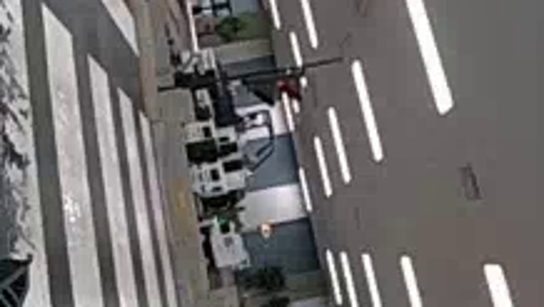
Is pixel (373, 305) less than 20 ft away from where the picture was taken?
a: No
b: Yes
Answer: a
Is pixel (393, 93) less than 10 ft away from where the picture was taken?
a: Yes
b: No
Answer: b
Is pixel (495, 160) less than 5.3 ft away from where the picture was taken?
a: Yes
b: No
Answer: b
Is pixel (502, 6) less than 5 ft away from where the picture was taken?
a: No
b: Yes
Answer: a
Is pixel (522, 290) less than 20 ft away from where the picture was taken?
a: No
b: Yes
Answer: b
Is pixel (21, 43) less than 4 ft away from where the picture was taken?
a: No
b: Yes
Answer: a
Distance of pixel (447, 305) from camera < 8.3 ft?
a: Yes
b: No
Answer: b
